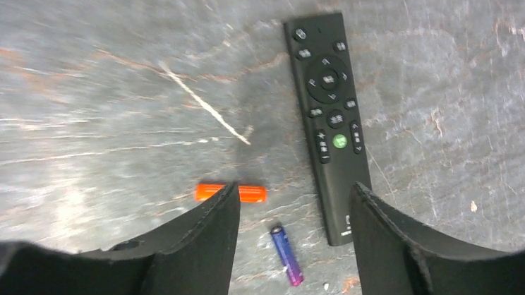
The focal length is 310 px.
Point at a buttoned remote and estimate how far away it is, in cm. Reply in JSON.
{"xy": [329, 124], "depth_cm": 19.5}
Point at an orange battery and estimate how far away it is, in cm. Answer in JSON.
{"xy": [250, 193], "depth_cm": 19.0}
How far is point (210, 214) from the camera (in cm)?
10.0
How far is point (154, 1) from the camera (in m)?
0.167
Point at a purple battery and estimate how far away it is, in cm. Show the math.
Position in the image: (286, 255)
Edges: (274, 224), (298, 284)
Size in pixels = √((298 - 274)² + (284 - 224)²) = 65 px
Real size ≈ 4.5 cm
Distance from the camera = focal length × real size / size in pixels = 310 × 4.5 / 65 = 21.5 cm
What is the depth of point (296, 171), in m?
0.206
